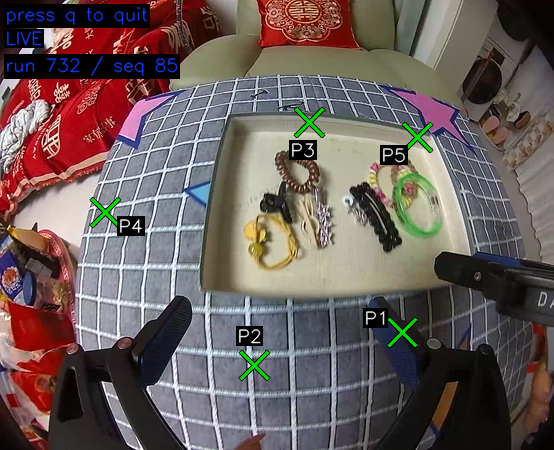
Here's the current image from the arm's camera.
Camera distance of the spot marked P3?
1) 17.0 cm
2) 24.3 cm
2)

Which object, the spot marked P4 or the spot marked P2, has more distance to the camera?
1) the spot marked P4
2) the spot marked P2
1)

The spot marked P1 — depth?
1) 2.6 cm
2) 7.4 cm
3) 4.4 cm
2)

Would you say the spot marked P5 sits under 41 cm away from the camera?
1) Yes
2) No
1)

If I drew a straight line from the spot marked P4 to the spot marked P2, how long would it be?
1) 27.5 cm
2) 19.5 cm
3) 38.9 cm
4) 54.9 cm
1)

